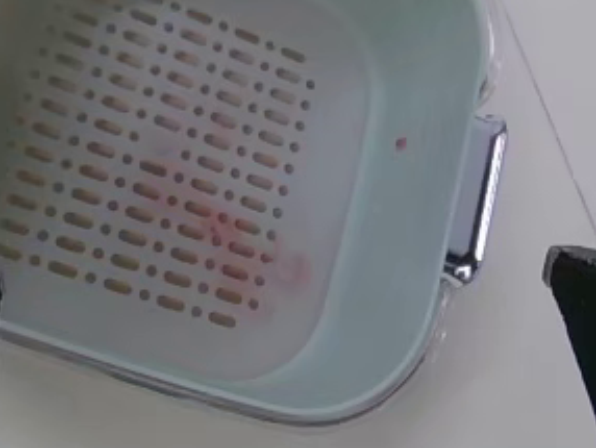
The difference in camera distance, the spot at x=388, y=332 minus the spot at x=569, y=315, is 5.0 in.
The vector from the spot at x=215, y=63 to the spot at x=80, y=78 has a length of 1.8 in.
From where the picture was taken, the spot at x=438, y=119 is about 9.7 in away.
In this image, the depth of the spot at x=161, y=286 is roughly 10.0 in.
The spot at x=80, y=78 is at a depth of 9.9 in.
The range from the camera to the spot at x=215, y=63 is 10.6 in.
The distance between the camera and the spot at x=80, y=44 comes out to 10.0 in.
The straight-line distance between the spot at x=569, y=315 and the spot at x=388, y=332 is 5.1 in.
